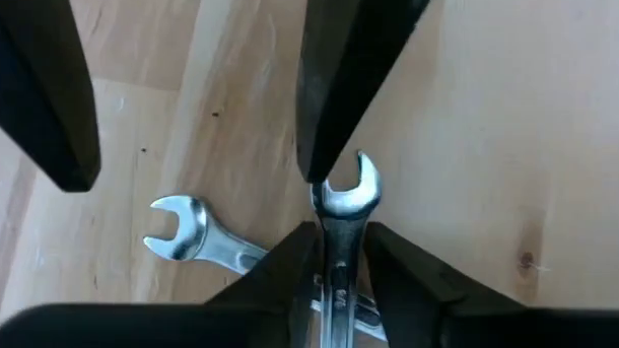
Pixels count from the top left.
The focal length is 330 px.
Q1. I want to know how far the point at (x=162, y=24) is from the camera. [inches]
A1. 4.1 in

Q2. I want to know how far the point at (x=132, y=285) is from the camera. [inches]
A2. 3.9 in

Q3. I want to know how far the point at (x=556, y=269) is from the camera. [inches]
A3. 3.8 in

Q4. I want to know how far the point at (x=363, y=149) is from the camera. [inches]
A4. 3.9 in

